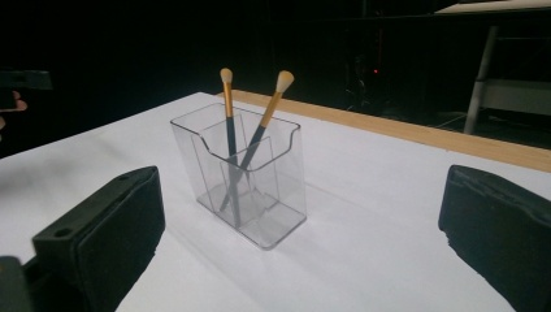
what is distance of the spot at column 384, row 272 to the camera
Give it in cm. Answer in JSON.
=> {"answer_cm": 22.4}
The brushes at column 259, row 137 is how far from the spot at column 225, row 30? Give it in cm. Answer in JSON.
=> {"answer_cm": 135.6}
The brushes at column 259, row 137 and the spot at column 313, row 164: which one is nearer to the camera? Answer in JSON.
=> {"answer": "brushes at column 259, row 137"}
